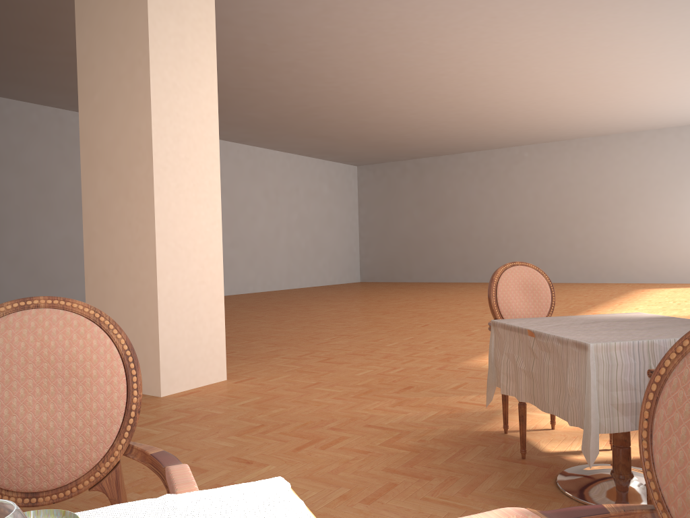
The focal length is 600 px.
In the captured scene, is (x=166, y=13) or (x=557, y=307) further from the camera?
(x=557, y=307)

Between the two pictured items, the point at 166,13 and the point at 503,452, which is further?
the point at 166,13

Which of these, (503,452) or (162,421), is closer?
(503,452)

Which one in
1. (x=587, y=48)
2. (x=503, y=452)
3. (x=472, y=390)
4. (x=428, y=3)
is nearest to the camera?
(x=503, y=452)

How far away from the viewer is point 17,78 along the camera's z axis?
9.75 m

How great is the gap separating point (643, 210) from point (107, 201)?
14768mm

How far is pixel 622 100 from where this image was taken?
40.4 feet

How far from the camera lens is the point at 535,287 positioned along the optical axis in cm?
331

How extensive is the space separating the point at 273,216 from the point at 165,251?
12708 millimetres

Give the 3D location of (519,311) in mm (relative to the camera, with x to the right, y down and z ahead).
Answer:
(955, 250, 3276)

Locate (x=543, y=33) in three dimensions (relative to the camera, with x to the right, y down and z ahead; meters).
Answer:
(2.77, -3.25, 8.35)

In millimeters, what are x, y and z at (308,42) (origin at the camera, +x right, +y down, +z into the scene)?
(-511, -3166, 8475)

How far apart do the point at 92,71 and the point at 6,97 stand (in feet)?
25.0

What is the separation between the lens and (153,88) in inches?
169

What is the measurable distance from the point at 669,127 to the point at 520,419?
15113 millimetres

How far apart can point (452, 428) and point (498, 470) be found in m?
0.66

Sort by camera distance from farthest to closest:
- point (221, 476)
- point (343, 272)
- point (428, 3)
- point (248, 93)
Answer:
point (343, 272) > point (248, 93) > point (428, 3) > point (221, 476)

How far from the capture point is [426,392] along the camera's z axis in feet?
13.9

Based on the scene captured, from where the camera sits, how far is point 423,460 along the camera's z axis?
9.42 ft

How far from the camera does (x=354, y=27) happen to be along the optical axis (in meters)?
7.94

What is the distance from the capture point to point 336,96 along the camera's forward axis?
11432 millimetres

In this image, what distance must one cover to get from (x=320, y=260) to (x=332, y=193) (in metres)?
2.31

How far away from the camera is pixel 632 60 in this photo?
9.68 metres
